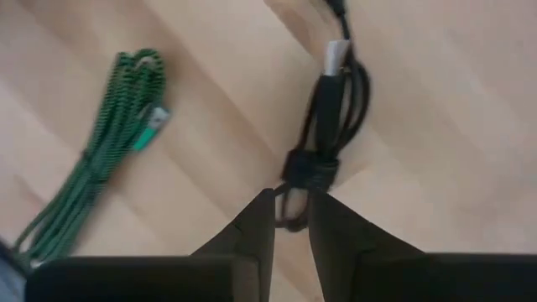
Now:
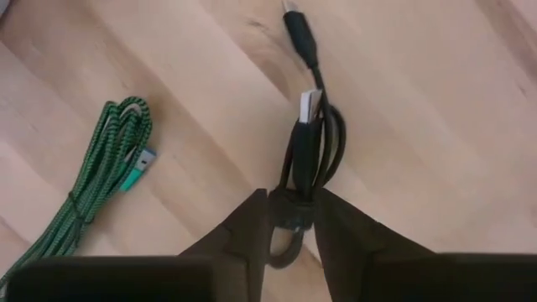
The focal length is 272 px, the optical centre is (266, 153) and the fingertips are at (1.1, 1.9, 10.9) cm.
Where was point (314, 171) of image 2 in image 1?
[336, 129]
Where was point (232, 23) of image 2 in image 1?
out of view
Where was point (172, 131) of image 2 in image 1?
[187, 88]
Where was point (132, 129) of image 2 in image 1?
[146, 84]
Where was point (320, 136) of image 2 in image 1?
[344, 92]
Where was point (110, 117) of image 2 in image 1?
[122, 69]
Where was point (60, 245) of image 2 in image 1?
[76, 203]
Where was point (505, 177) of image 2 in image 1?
out of view
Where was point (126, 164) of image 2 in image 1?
[139, 122]
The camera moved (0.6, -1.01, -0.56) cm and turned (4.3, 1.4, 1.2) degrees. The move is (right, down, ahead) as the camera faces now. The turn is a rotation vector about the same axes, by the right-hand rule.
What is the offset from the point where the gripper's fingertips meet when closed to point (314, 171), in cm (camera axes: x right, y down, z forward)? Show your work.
Same point in image 1: (336, 129)
Lens distortion: small
Corrected for the turn = (336, 129) rotated by (-4.3, -1.4, -1.2) degrees = (328, 148)
Parallax in y = 148 - 171 = -23 px
Pixels from centre = 148 - 153 = -5 px
Depth = (focal length * move down - pixels from centre * move ahead) / parallax = (272 * (-1.01) - (-5) * (-0.56)) / (-23) = (-274.72 - 2.8) / (-23) = -277.52 / (-23) = 12.1 cm
Right of the camera = (x - centre x) * depth / focal length = (314 - 266) * 12.1 / 272 = 2.1 cm
Down from the camera = (y - centre y) * depth / focal length = (171 - 153) * 12.1 / 272 = 0.8 cm
From the fingertips = (right, down, depth) - fingertips = (2.1, 0.8, 12.1) - (1.1, 1.9, 10.9) = (1.0, -1.1, 1.2) cm
Between the fingers? maybe
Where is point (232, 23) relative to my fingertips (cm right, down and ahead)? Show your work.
Same point in image 1: out of view, so can't triangulate
Estimated depth: about 13.2 cm
Right of the camera = (x - centre x) * depth / focal length = (232 - 266) * 13.2 / 272 = -1.6 cm
Down from the camera = (y - centre y) * depth / focal length = (23 - 153) * 13.2 / 272 = -6.3 cm
From the fingertips = (right, down, depth) - fingertips = (-1.6, -6.3, 13.2) - (1.1, 1.9, 10.9) = (-2.7, -8.2, 2.3) cm
Between the fingers? no
